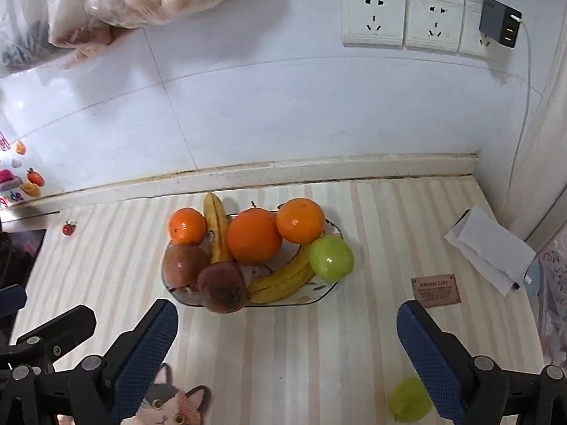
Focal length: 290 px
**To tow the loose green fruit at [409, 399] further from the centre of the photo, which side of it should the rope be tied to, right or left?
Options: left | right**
right

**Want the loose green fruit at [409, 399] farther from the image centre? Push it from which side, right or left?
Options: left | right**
left

